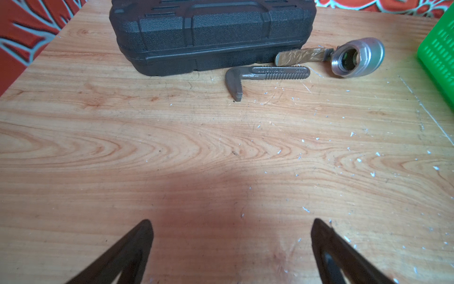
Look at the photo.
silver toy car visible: 0.
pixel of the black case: [211, 32]
